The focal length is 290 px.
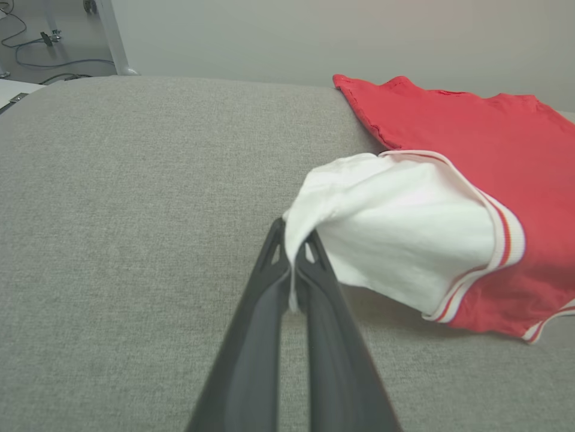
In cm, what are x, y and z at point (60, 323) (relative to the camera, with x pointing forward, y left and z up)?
(17.1, 13.7, -6.5)

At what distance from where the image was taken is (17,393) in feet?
0.486

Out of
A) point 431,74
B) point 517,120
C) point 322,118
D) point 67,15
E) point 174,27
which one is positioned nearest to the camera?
point 322,118

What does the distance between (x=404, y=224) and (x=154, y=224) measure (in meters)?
0.175

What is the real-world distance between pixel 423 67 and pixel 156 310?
65.3cm

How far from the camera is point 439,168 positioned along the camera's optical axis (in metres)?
0.150

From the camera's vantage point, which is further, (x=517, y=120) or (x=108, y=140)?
(x=517, y=120)

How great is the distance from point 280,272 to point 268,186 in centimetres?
17.6

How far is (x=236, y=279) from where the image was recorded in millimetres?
198

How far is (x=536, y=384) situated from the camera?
0.181 metres

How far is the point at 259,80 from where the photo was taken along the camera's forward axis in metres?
0.610

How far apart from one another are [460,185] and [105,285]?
218mm

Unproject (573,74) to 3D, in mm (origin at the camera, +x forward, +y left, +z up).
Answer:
(596, -611, 302)

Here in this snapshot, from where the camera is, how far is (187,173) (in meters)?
0.250

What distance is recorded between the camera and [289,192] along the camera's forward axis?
0.813 ft

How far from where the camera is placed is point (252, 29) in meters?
0.534

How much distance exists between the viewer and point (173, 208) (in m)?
0.227

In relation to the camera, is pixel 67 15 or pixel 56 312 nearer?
pixel 56 312

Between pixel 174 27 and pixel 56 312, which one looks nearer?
pixel 56 312

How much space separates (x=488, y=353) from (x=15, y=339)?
29.0 cm

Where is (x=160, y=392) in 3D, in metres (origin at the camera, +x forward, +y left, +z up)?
(0.158, 0.069, -0.096)

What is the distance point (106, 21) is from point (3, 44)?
1.115m

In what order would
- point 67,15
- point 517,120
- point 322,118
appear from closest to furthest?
point 322,118, point 517,120, point 67,15
